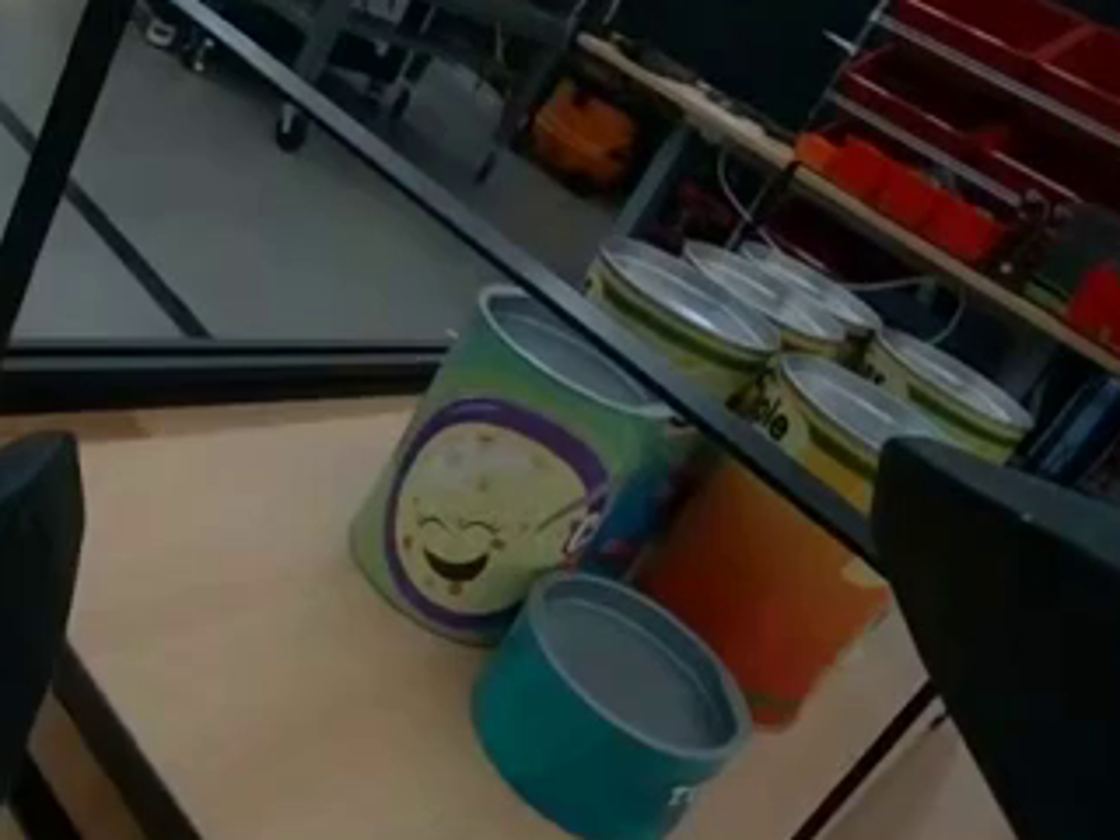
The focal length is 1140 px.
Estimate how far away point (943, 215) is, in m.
2.952
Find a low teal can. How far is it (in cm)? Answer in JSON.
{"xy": [610, 708], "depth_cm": 27.5}
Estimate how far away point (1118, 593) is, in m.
0.077
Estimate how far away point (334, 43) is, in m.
4.103
